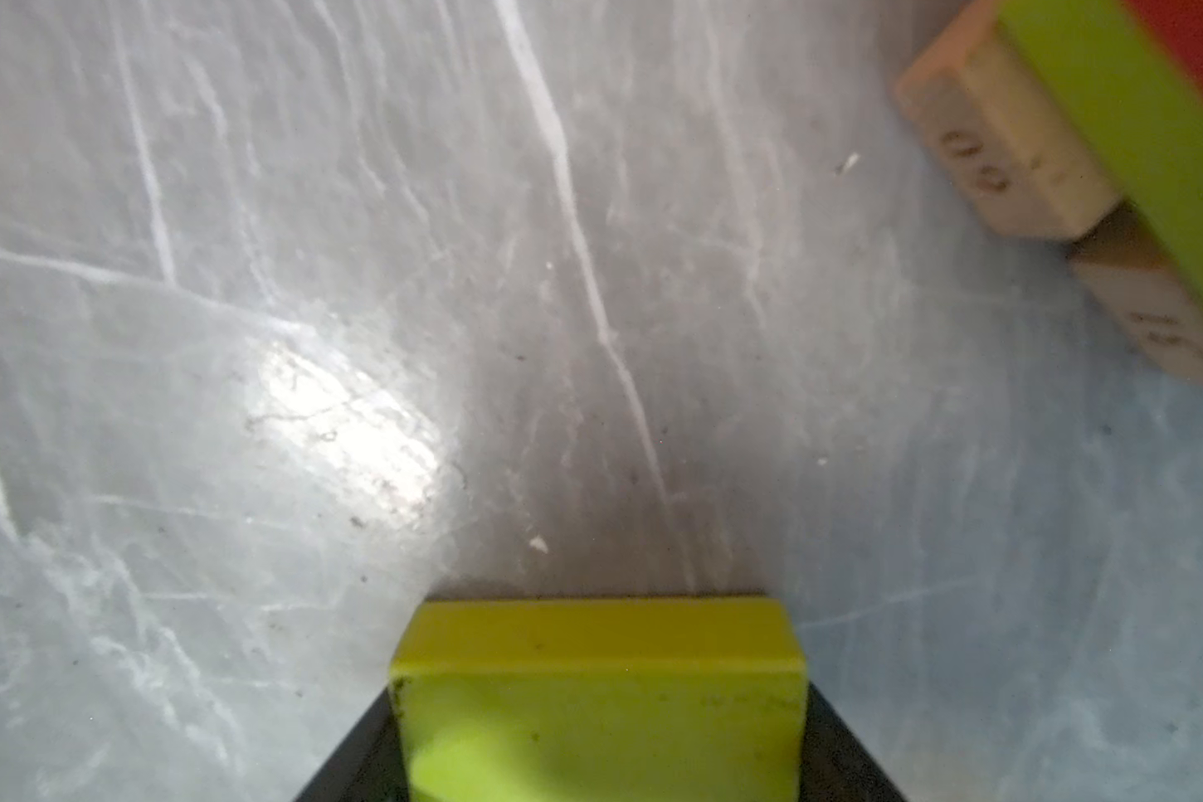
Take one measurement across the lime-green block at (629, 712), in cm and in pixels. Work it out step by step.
Actual size: about 6.0 cm
Opposite edges: (395, 712), (805, 712)
Size in the image = 805 - 395 = 410 px
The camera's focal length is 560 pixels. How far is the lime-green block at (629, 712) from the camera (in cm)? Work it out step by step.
Depth = focal length * actual size / size in the image = 560 * 6.0 / 410 = 8.2 cm
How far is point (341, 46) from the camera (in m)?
0.072
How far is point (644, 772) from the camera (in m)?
0.082
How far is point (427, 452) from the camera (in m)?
0.088
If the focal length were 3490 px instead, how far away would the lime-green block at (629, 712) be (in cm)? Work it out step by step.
Depth = focal length * actual size / size in the image = 3490 * 6.0 / 410 = 51.1 cm
